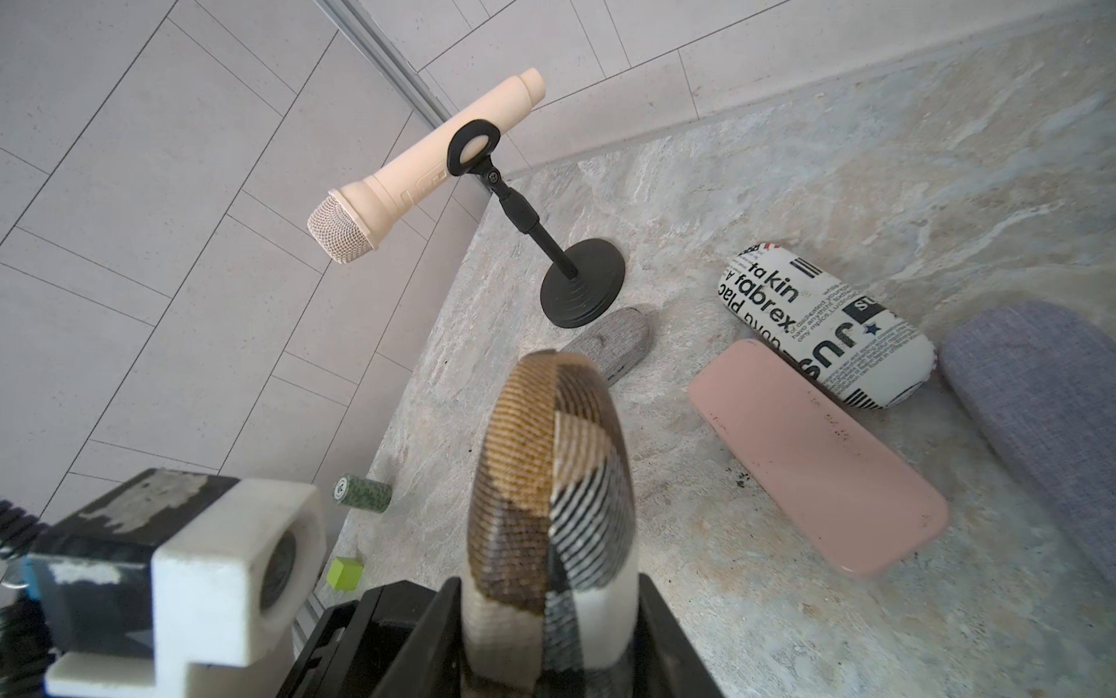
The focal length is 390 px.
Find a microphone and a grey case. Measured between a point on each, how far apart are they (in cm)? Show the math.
Microphone: pixel (424, 170), depth ≈ 32.7 cm
Grey case: pixel (610, 346), depth ≈ 40.2 cm
Gap across the image ≈ 21.6 cm
Depth gap = 40.2 - 32.7 = 7.5 cm
Total distance = sqrt(gap across the image^2 + depth gap^2) = sqrt(21.6^2 + 7.5^2) = 22.9 cm
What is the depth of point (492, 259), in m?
0.667
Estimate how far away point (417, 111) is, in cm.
68.3
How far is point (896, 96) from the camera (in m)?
0.354
